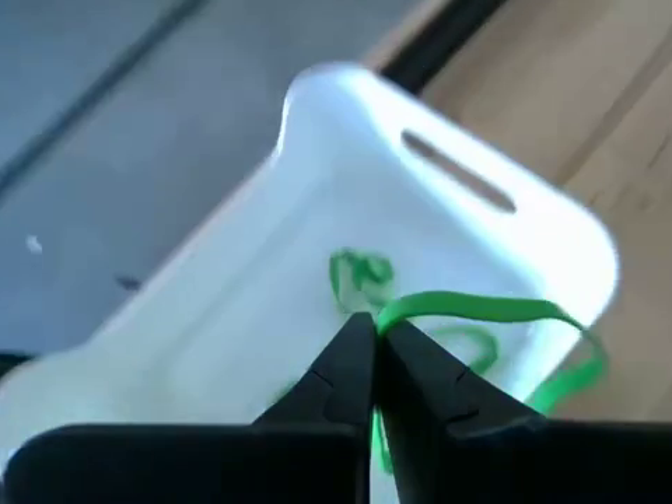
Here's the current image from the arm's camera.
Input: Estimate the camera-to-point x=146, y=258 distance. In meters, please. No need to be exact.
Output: 1.28 meters
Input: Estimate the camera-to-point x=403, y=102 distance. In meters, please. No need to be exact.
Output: 0.17 meters
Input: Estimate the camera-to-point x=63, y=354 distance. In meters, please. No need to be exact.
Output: 0.18 meters
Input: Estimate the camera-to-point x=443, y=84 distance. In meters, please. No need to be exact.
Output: 0.26 meters
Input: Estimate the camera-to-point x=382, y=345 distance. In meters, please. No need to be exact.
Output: 0.09 meters
